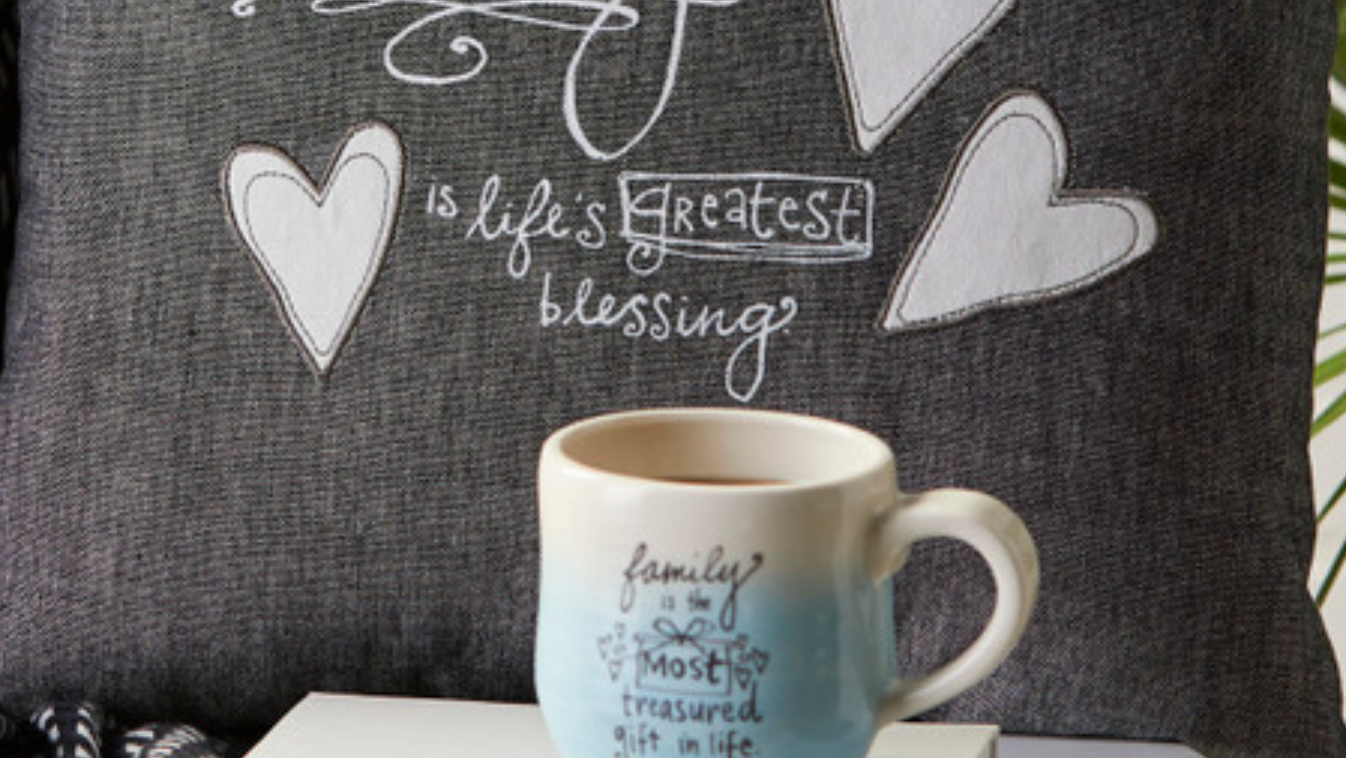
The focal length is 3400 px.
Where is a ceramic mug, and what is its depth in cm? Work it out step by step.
Location: (741, 606)
Opposite edges: (538, 648), (1029, 552)
Size in the image = sqrt((1029 - 538)^2 + (648 - 552)^2) = 500 px
Actual size ≈ 12.5 cm
Distance = focal length * actual size / size in the image = 3400 * 12.5 / 500 = 85.0 cm
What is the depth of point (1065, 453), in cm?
96.4
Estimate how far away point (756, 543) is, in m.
0.840
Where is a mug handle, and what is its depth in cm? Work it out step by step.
Location: (1005, 579)
Opposite edges: (948, 699), (969, 489)
Size in the image = sqrt((969 - 948)^2 + (699 - 489)^2) = 211 px
Actual size ≈ 5.4 cm
Distance = focal length * actual size / size in the image = 3400 * 5.4 / 211 = 87.0 cm
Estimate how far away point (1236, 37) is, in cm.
98.2
